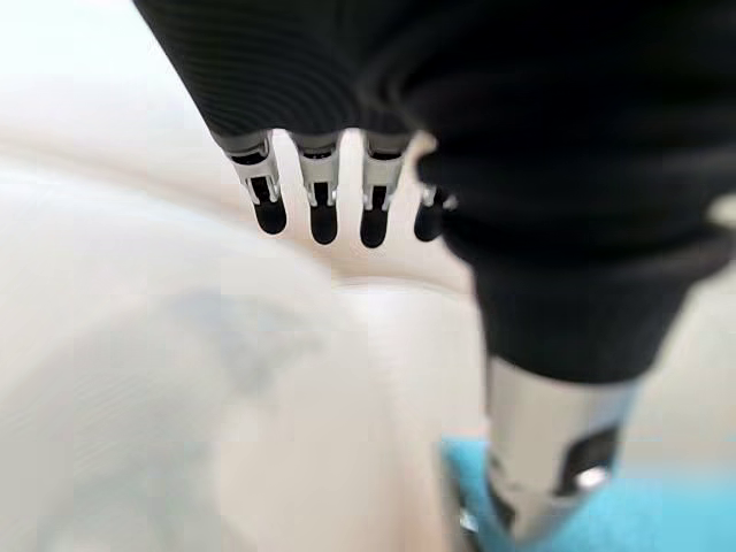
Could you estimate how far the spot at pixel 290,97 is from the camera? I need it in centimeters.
6.9 centimeters
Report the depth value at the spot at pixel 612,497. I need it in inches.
6.3 inches
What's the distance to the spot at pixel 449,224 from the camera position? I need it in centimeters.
6.0 centimeters
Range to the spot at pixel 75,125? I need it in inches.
6.2 inches
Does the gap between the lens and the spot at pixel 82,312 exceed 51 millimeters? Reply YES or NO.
YES
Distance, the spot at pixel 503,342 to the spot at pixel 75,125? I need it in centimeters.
19.8 centimeters
